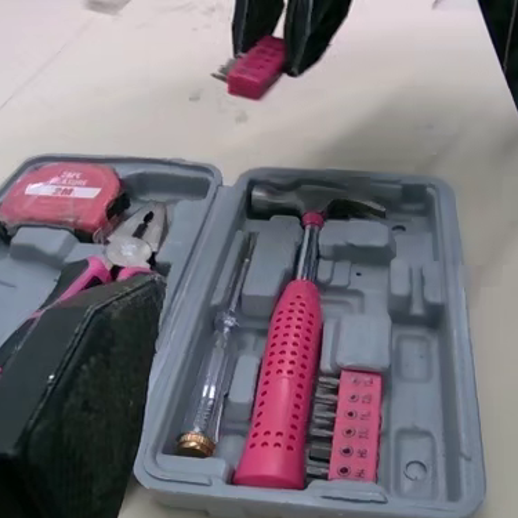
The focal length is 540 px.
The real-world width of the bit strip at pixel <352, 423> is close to 1.6 centimetres.
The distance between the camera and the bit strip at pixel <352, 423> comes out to 19.9 centimetres.
